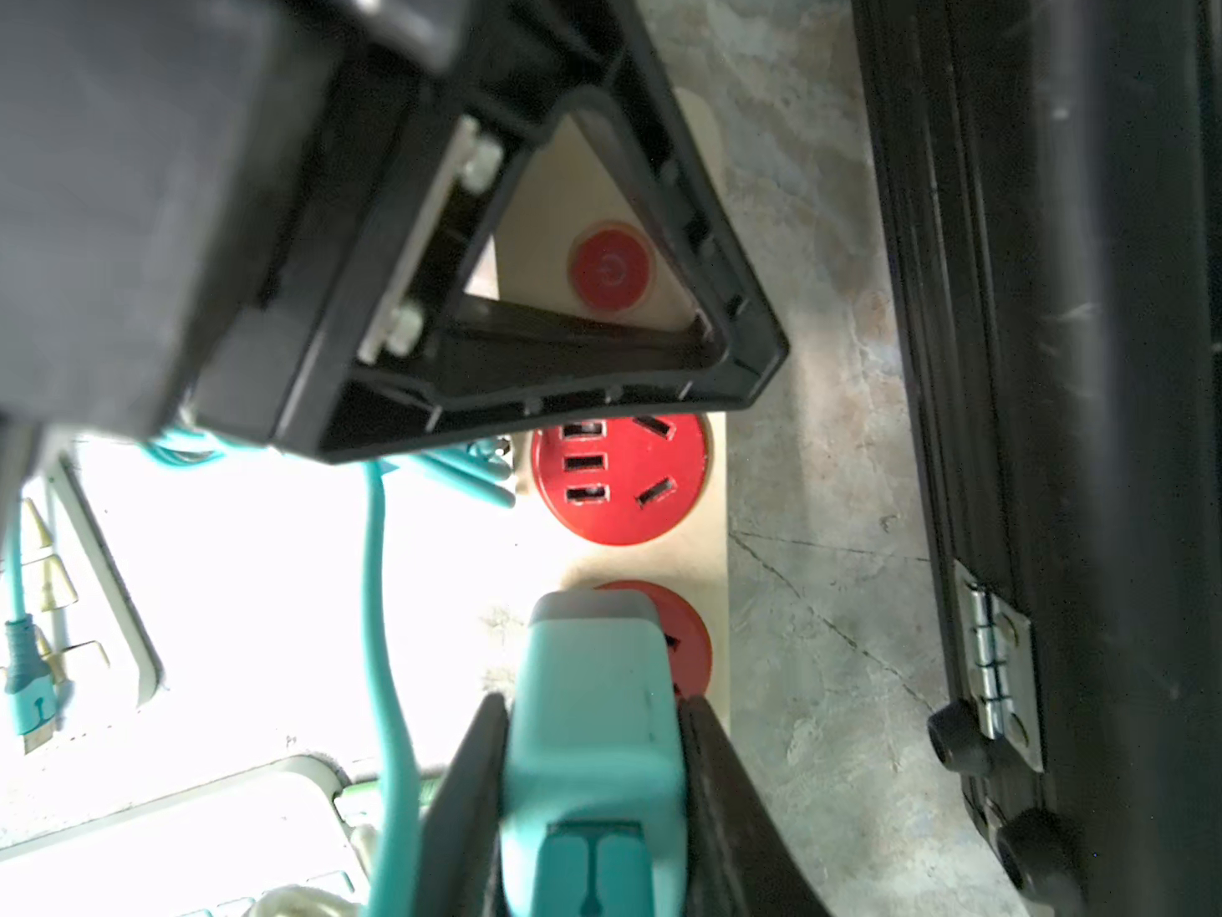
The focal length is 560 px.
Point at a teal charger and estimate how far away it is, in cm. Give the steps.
Location: (593, 772)
Edges: (506, 753), (682, 753)
Apparent size = 682 − 506 = 176 px
Physical size ≈ 2.3 cm
Depth = focal length × physical size / apparent size = 560 × 2.3 / 176 = 7.3 cm
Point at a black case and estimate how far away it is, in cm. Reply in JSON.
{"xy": [1117, 68], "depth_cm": 7.2}
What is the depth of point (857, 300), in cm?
13.9
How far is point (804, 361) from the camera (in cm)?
14.2
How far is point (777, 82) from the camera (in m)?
0.131
